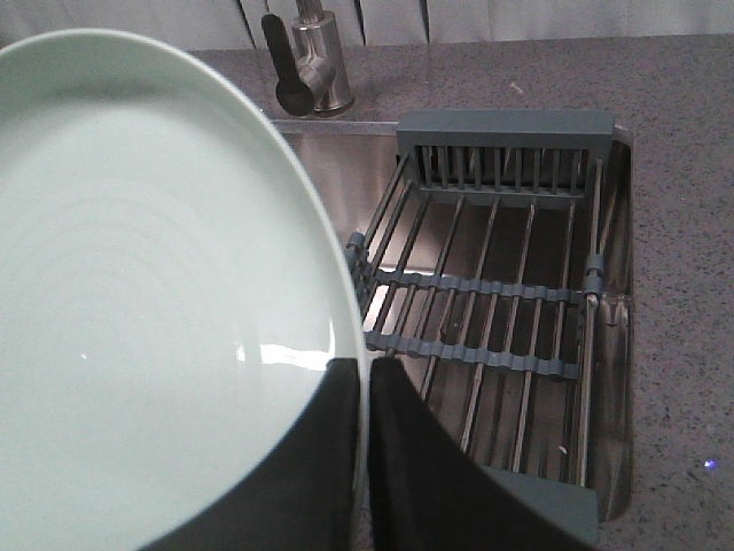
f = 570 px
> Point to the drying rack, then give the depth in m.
(493, 320), 0.453 m
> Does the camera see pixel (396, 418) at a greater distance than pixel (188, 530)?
Yes.
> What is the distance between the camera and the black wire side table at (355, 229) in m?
Not in this picture.
